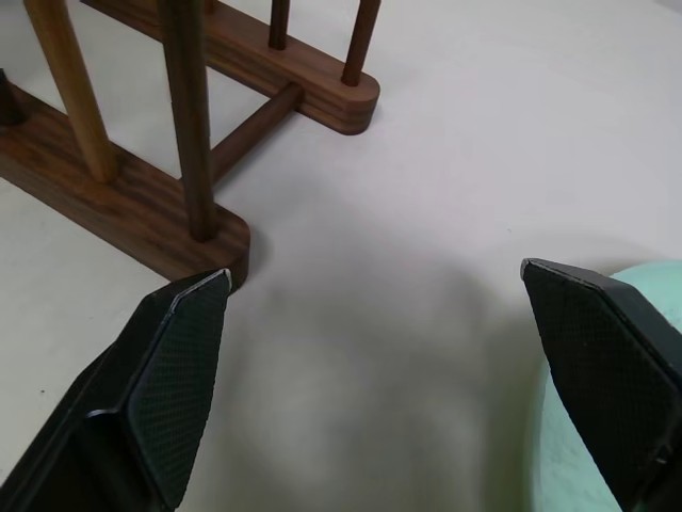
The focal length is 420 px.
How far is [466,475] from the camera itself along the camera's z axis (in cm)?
12.2

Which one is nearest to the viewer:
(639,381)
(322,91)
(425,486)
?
(639,381)

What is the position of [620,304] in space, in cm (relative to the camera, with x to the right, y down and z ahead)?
(4.8, 0.8, 7.0)

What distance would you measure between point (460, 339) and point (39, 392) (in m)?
0.128

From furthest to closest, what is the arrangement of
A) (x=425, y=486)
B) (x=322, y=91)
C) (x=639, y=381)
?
(x=322, y=91), (x=425, y=486), (x=639, y=381)

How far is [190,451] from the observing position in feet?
0.243

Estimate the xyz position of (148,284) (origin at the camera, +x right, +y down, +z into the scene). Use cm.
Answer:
(-6.1, 1.0, 13.8)

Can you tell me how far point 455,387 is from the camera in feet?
0.446

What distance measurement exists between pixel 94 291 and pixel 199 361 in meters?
0.073

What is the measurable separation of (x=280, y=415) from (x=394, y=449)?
0.114 ft

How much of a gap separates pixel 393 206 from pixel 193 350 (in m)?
0.115

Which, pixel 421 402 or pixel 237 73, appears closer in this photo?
pixel 421 402

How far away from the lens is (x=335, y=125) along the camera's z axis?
0.191 metres

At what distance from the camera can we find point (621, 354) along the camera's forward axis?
0.218 ft

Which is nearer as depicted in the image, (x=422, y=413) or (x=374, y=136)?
(x=422, y=413)

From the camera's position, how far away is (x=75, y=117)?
0.116 meters

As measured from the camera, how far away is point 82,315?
0.419 feet

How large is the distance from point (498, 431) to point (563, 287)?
6.7 cm

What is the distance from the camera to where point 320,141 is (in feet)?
0.616

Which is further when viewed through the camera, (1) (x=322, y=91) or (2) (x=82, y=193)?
(1) (x=322, y=91)

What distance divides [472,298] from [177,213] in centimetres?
10.7

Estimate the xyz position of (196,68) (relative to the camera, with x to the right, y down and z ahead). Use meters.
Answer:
(-0.029, -0.039, 0.088)

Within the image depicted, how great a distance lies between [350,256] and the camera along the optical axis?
0.156 meters
